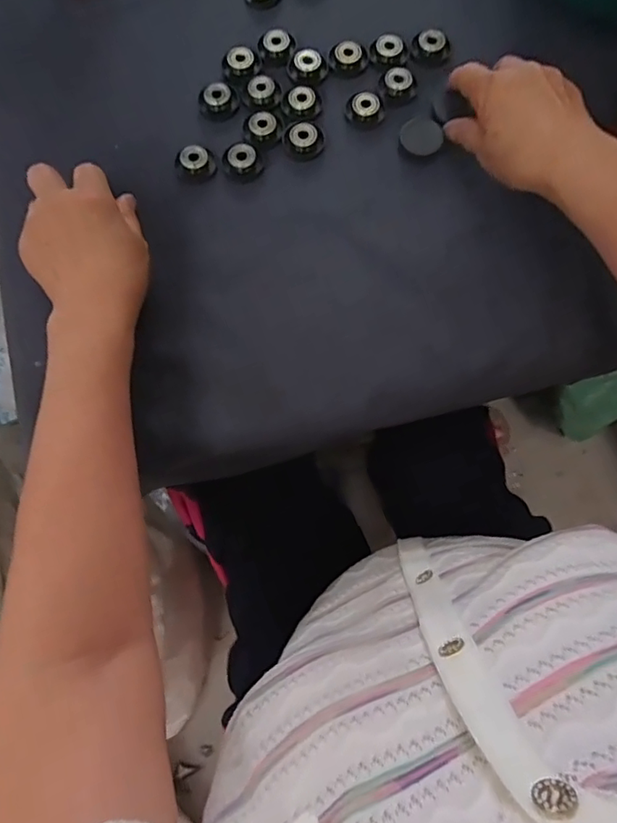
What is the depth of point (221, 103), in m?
0.431
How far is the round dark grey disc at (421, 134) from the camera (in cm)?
41.2
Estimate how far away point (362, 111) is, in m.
0.420
